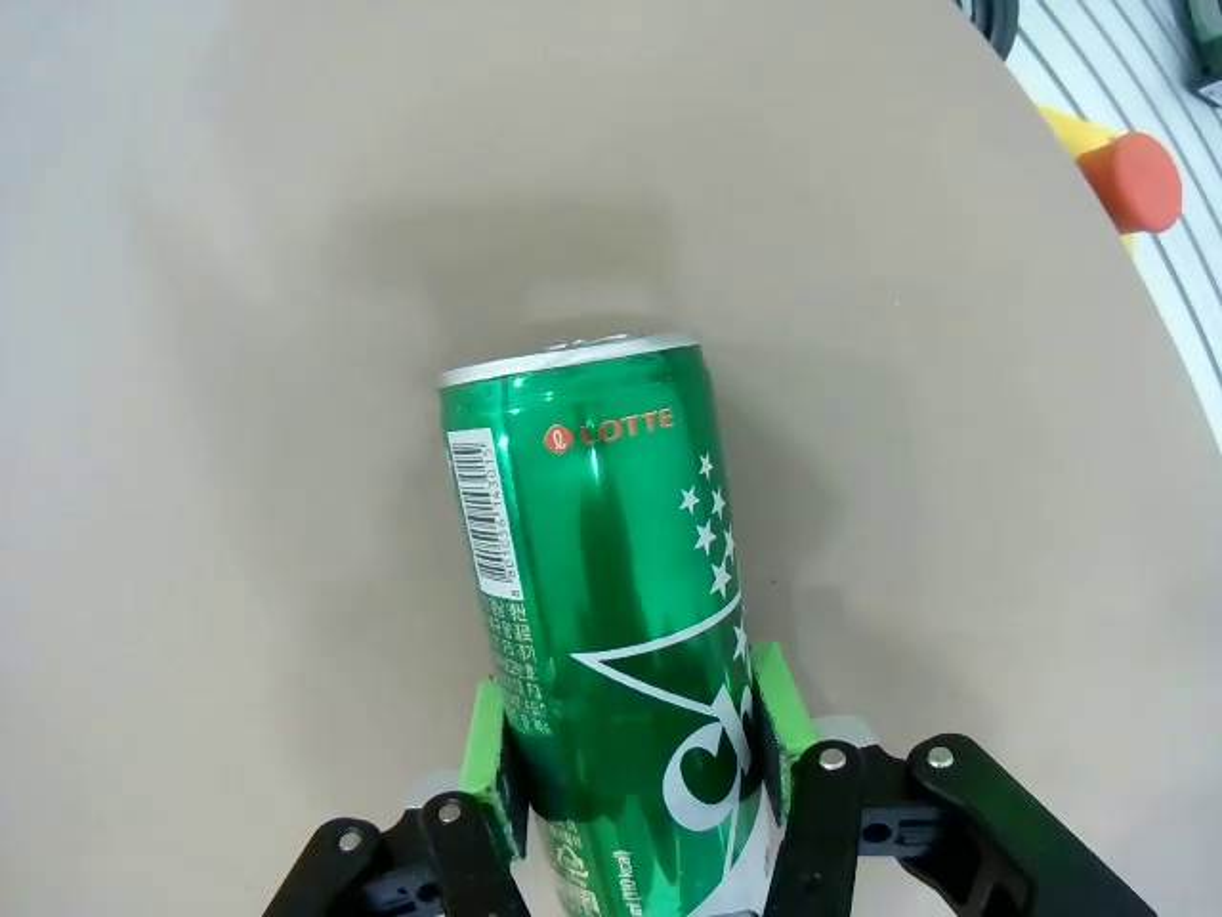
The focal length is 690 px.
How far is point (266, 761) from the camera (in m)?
0.170
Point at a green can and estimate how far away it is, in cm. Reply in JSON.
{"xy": [587, 463], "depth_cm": 11.2}
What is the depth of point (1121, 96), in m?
0.261
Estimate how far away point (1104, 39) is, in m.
0.255
